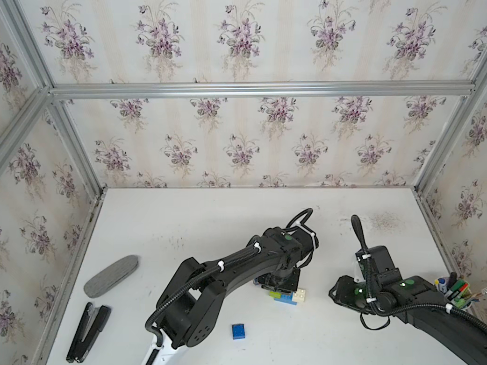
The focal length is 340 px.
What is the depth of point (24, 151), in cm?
87.7
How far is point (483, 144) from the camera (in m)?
0.972
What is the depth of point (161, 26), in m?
0.861
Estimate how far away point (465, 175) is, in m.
1.038
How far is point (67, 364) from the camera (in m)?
0.824
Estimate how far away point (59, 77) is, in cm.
93.4
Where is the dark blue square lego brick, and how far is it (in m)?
(238, 329), 0.878 m
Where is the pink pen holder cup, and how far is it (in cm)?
(459, 293), 84.8 cm
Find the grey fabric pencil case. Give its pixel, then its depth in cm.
(106, 278), 94.6 cm
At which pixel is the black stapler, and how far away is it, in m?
(95, 319), 0.881 m
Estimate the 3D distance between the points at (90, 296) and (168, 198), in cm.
43.5
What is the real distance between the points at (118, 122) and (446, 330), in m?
1.000
